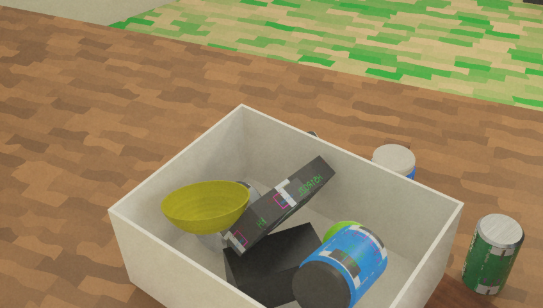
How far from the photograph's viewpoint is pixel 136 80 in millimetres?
1338

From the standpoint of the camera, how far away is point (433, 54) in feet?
9.166

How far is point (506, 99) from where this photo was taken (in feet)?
8.250

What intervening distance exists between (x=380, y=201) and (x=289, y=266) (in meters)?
0.182

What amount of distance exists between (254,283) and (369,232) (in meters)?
0.189

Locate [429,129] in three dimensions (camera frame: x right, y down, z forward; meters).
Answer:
(0.327, -0.049, 1.180)

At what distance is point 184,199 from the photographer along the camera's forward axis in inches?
34.07

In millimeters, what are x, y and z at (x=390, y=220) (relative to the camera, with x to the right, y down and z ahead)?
(189, 105, 904)

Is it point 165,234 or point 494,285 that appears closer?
point 494,285

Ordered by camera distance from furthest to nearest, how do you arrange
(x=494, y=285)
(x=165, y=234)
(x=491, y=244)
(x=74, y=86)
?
(x=74, y=86), (x=165, y=234), (x=494, y=285), (x=491, y=244)

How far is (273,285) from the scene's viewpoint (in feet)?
2.732

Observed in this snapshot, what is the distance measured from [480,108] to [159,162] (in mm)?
688

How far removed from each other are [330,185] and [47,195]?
53.0 centimetres

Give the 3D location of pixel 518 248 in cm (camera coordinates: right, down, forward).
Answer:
(35.0, 13.4, 81.2)

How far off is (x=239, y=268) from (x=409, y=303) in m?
0.240

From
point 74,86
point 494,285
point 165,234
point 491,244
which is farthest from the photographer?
point 74,86

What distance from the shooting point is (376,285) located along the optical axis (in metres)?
0.898

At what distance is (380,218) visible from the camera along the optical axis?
918 millimetres

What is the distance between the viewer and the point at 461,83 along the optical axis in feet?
8.567

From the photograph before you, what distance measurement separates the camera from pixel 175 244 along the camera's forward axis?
0.969m

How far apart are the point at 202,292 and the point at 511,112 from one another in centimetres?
80.1

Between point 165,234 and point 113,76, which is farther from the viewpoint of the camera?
point 113,76

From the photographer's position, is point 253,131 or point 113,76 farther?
point 113,76
